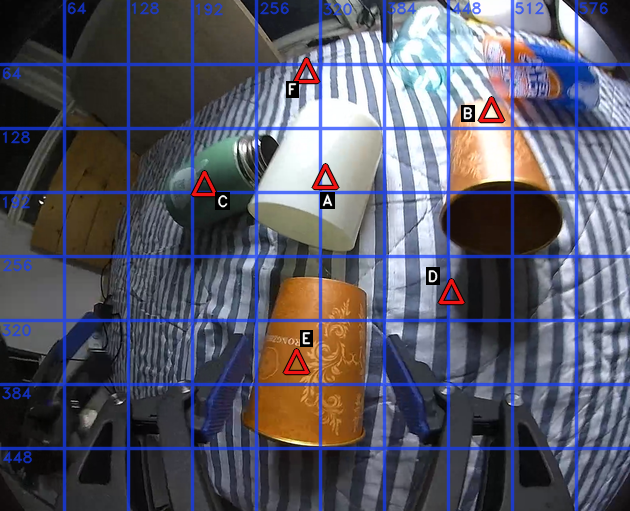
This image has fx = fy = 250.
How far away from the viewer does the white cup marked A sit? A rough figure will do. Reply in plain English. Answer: The camera is 6 in from the white cup marked A.
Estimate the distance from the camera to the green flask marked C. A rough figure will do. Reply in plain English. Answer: The depth is 8 in.
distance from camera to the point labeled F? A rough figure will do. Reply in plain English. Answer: That's 12 in.
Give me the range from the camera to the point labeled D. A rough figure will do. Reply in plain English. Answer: I'd say 6 in.
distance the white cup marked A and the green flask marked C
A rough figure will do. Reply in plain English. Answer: Approximately 5 in.
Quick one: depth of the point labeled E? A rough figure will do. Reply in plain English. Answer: Depth: 4 in.
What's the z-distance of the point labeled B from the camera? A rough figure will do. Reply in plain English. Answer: Roughly 4 in.
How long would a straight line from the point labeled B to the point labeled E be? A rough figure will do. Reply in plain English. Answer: Just about 8 in.
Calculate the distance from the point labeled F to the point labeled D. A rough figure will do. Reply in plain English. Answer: Around 14 in, point to point.
